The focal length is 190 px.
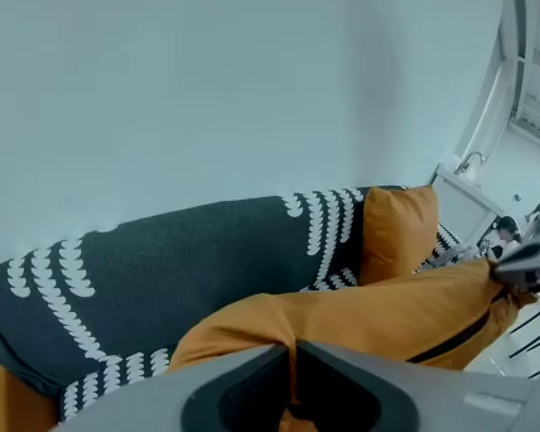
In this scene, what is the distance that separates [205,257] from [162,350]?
27.8 centimetres

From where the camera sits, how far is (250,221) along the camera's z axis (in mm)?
403

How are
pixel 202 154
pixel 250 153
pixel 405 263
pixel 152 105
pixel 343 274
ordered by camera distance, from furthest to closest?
pixel 343 274, pixel 405 263, pixel 250 153, pixel 202 154, pixel 152 105

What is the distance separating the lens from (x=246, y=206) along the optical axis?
0.41 meters

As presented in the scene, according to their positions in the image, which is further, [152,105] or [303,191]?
[303,191]

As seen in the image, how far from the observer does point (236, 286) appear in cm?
41.5

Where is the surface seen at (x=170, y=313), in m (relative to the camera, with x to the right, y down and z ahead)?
(-0.213, 0.197, 0.344)

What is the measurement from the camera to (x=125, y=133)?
0.26 meters

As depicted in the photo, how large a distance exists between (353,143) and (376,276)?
0.41 m

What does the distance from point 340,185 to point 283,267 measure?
32.4 cm

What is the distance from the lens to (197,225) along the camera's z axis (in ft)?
1.16

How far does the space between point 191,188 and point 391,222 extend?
496 mm

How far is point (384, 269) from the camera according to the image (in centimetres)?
48.9

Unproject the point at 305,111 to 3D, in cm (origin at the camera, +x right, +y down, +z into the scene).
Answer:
(7.6, -23.4, 40.9)

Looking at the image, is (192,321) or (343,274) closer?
(192,321)

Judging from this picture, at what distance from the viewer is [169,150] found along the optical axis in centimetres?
31.7

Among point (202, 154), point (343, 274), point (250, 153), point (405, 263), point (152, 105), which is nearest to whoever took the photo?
point (152, 105)

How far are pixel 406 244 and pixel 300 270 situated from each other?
0.32m

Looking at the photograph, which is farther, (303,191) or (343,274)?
(343,274)

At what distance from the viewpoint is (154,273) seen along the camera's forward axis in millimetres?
313

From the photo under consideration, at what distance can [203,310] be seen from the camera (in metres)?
0.39

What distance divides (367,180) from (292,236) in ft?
1.34

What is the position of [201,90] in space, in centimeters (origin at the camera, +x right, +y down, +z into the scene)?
(-11.4, -21.1, 29.3)
